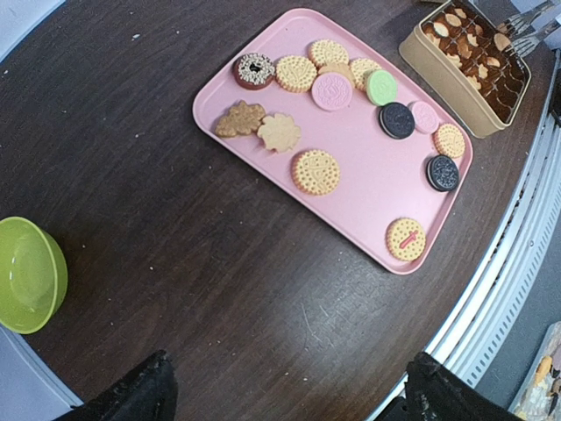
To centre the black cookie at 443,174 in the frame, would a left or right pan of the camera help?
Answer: right
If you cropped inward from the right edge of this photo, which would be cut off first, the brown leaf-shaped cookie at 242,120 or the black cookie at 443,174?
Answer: the black cookie
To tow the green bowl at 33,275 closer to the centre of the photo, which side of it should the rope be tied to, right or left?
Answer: right
